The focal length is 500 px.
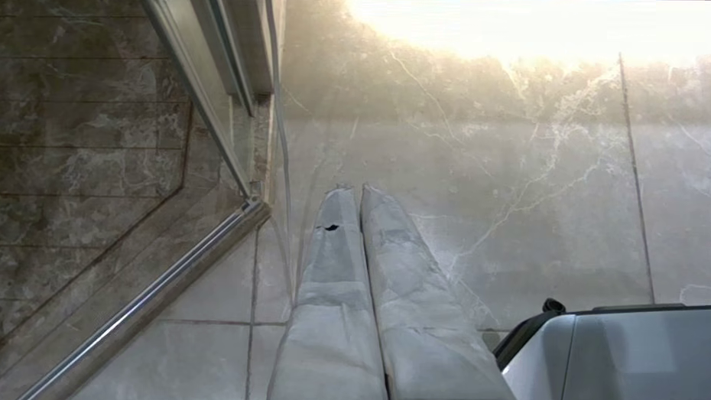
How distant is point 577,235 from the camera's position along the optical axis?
77.8 centimetres

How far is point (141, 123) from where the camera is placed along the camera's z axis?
770 millimetres

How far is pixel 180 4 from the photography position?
0.377 m

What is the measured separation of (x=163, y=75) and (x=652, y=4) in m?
0.843

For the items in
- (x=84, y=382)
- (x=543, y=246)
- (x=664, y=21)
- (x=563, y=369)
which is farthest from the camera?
(x=664, y=21)

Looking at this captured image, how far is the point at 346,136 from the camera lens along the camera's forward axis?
0.807 metres

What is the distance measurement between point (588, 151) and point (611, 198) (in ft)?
0.270

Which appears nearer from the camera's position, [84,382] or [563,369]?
[563,369]

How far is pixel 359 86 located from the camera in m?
0.836

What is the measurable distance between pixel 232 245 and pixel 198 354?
0.167 m

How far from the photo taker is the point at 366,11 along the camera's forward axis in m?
0.879

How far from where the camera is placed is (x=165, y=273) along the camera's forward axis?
2.250 feet

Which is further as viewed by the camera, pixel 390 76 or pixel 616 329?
pixel 390 76

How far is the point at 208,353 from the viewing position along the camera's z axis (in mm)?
683

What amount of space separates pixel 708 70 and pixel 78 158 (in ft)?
3.401

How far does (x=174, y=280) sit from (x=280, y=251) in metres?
0.160

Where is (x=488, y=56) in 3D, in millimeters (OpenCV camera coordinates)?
(221, -239, 865)

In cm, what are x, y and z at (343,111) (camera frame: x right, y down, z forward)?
(-2.3, -14.4, 82.0)

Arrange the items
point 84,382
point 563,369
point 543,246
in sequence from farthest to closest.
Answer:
point 543,246
point 84,382
point 563,369

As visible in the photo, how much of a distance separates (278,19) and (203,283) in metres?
0.417

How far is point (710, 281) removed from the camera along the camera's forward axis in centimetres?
76.6

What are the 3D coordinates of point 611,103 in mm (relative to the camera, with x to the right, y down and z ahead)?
(416, -155, 849)

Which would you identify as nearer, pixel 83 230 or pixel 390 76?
pixel 83 230
